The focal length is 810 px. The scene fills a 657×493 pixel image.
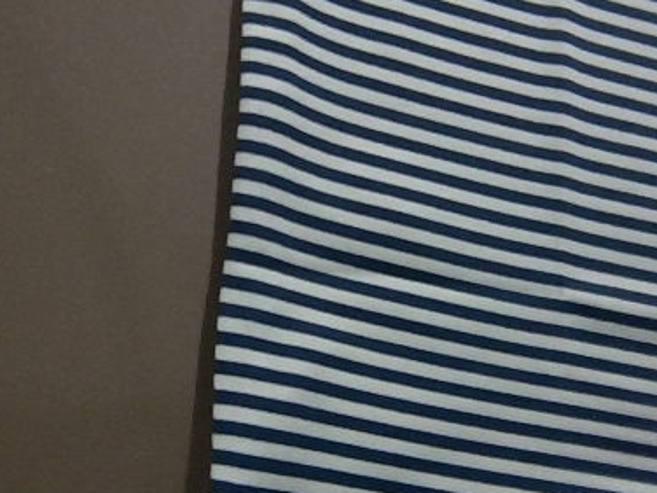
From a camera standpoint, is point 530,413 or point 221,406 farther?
point 530,413

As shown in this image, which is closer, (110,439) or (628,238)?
(110,439)

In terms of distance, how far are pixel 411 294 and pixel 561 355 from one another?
4.2 centimetres

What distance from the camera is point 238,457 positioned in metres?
0.184

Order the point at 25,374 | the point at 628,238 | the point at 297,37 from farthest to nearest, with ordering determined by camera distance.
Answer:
the point at 628,238, the point at 297,37, the point at 25,374

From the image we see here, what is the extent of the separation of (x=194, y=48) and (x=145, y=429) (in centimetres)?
9.0

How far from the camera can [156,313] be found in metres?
0.184

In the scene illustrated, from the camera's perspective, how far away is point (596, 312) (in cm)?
21.5

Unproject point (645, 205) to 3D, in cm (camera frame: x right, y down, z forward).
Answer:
(8.3, -1.1, 22.5)

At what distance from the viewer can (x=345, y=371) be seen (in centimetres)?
19.4

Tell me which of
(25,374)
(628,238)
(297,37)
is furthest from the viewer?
(628,238)

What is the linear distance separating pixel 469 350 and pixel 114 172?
0.314 feet

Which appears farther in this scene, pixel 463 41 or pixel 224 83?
pixel 463 41

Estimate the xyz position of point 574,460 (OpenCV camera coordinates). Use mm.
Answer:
(59, 52, 209)

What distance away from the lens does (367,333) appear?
19.7 centimetres

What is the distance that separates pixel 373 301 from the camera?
7.80 inches

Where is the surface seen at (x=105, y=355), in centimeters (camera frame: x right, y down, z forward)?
(-5.0, 2.5, 17.9)

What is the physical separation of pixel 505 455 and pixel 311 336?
5.6cm

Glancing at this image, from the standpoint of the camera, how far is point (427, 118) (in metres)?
0.209

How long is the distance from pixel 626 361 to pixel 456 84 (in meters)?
0.082

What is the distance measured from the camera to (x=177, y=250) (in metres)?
0.186

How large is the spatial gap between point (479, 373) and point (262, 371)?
0.177 feet

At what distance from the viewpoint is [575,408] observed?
21.1 cm
